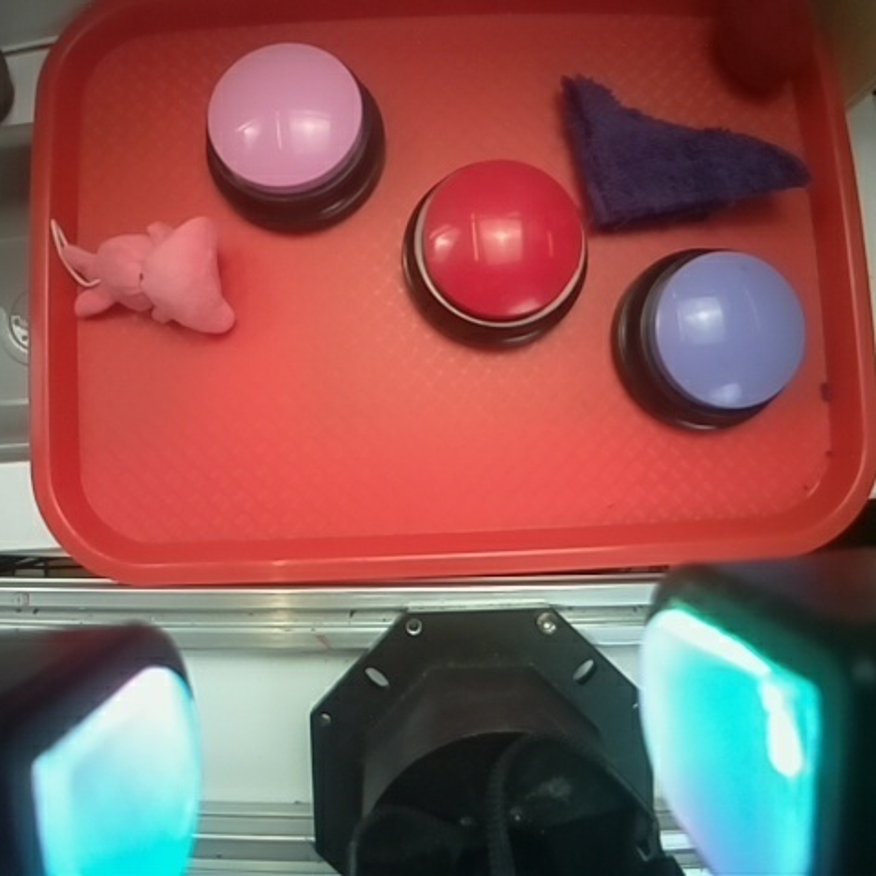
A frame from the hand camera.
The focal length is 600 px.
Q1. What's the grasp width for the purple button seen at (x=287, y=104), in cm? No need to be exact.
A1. It measures about 7 cm.

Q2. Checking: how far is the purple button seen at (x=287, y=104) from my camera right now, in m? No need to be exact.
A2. The depth is 0.26 m.

